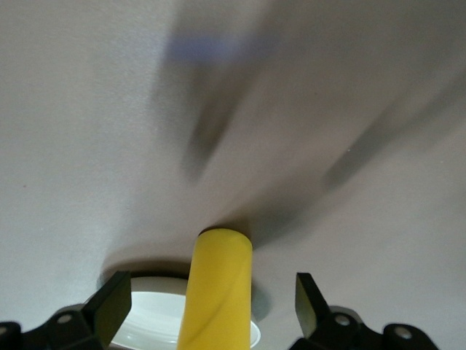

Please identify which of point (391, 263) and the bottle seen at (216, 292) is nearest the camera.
The bottle seen at (216, 292)

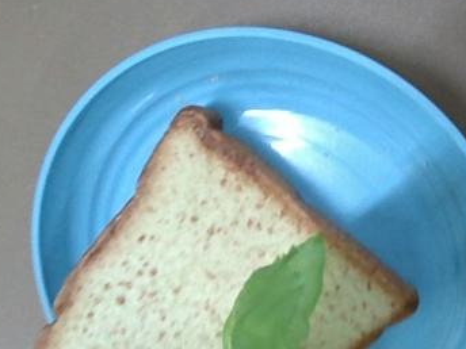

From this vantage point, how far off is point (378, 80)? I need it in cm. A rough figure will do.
18 cm

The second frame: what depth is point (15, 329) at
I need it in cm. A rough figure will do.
30 cm

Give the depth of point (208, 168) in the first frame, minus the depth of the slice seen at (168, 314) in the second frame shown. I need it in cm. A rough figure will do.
-4 cm

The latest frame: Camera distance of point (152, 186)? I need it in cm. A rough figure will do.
21 cm

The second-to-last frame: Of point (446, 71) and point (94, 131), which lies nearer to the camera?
Point (446, 71)

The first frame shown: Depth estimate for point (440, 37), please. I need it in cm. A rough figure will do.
12 cm

